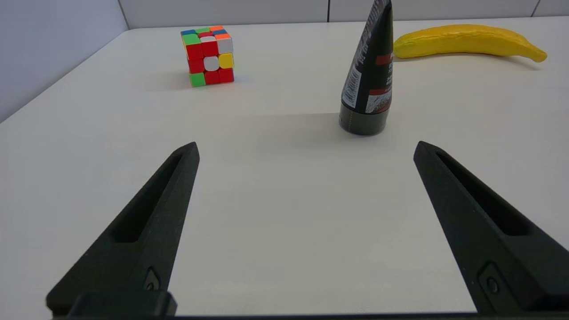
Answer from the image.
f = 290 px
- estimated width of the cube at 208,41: 6 cm
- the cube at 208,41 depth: 34 cm
